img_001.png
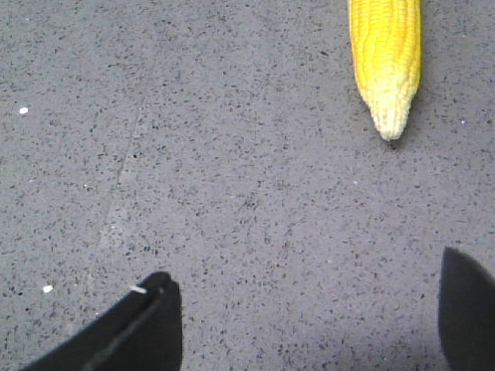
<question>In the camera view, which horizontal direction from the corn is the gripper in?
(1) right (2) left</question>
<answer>(2) left</answer>
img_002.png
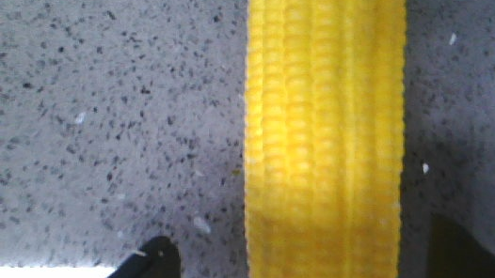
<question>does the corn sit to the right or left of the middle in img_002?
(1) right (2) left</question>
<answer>(1) right</answer>
